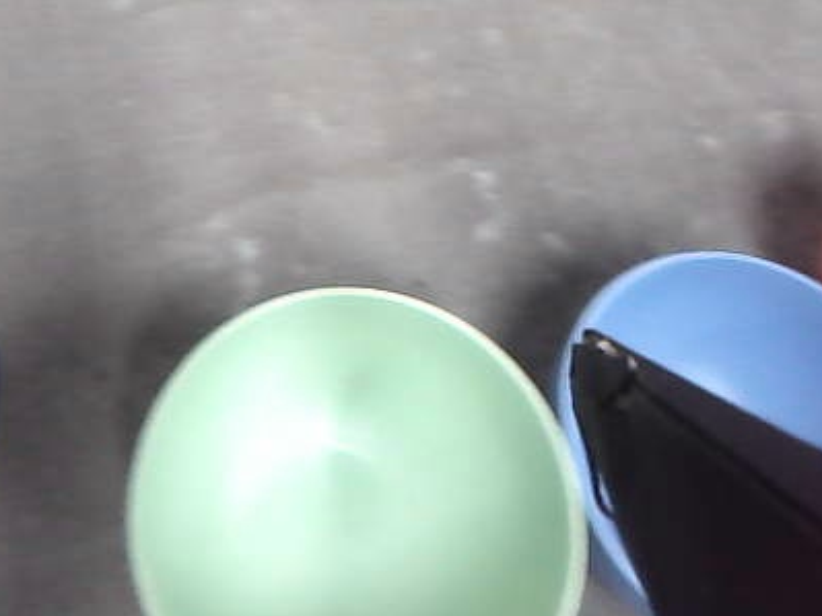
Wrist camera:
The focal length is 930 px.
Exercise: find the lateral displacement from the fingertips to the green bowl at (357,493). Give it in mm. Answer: 28 right
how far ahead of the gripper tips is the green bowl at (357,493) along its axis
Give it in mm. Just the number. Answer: 192
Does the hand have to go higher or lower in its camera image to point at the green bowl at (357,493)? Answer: down
